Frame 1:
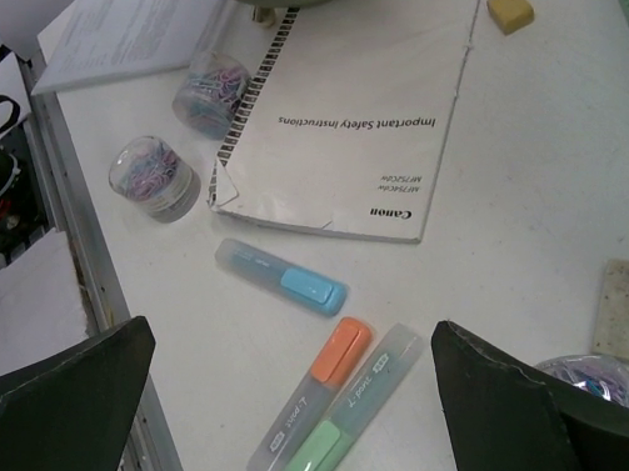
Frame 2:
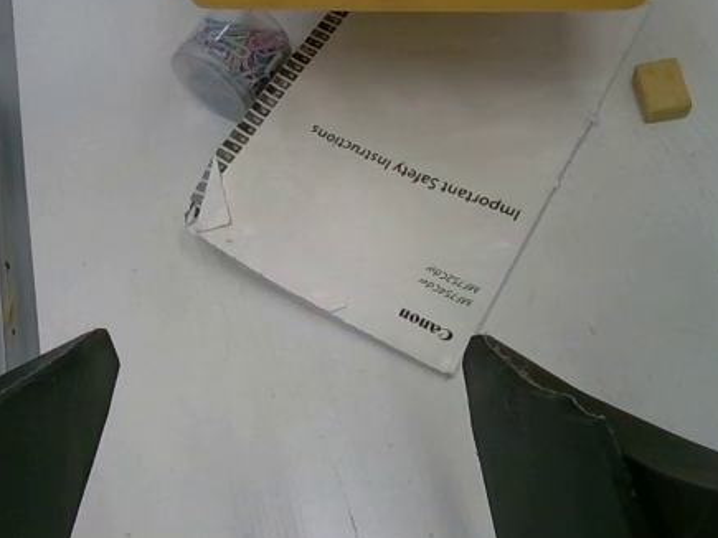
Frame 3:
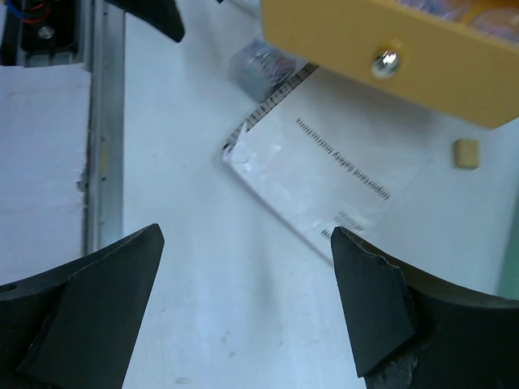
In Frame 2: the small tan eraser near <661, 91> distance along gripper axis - 216 millimetres
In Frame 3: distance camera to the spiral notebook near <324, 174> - 353 millimetres
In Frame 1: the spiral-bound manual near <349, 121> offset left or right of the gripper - right: 35 millimetres
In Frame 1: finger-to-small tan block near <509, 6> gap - 338 millimetres
